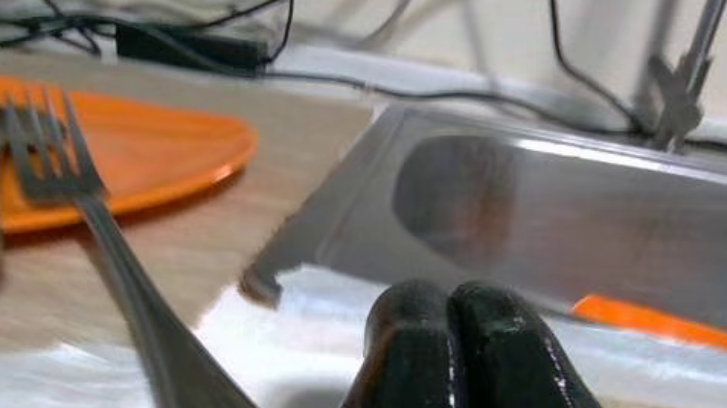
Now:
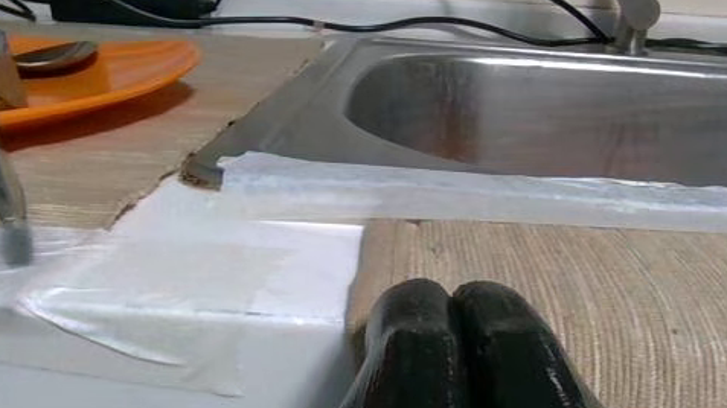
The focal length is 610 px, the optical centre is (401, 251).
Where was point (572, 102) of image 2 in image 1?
[606, 193]
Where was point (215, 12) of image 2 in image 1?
[272, 65]
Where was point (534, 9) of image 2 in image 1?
[579, 96]
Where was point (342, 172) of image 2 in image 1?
hidden
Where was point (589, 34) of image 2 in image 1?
[629, 126]
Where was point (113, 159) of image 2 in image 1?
[177, 256]
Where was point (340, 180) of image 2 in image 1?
hidden
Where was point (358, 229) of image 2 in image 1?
hidden
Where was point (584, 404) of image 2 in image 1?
on the gripper
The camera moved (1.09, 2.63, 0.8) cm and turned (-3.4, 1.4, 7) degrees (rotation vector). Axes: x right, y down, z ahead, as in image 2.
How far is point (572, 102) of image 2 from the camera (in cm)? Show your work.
In image 1: (606, 193)
Lens distortion: small
With the camera's turn undone = (606, 193) rotated by (3.4, -1.4, -7) degrees = (580, 133)
Disparity in y = 133 − 102 = 31 px
Pixels from centre = 133 − 251 = -118 px
Depth = (focal length × move down − pixels from centre × move ahead) ÷ disparity = (610 × 2.63 − (-118) × 0.8) ÷ 31 = (1604.3 − (-94.4)) ÷ 31 = 1698.7 ÷ 31 = 54.8 cm
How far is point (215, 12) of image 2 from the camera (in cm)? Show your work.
In image 1: (272, 65)
Lens distortion: small
With the camera's turn undone = (272, 65) rotated by (3.4, -1.4, -7) degrees = (229, 42)
Disparity in y = 42 − 12 = 30 px
Pixels from centre = 42 − 251 = -209 px
Depth = (focal length × move down − pixels from centre × move ahead) ÷ disparity = (610 × 2.63 − (-209) × 0.8) ÷ 30 = (1604.3 − (-167.2)) ÷ 30 = 1771.5 ÷ 30 = 59.0 cm
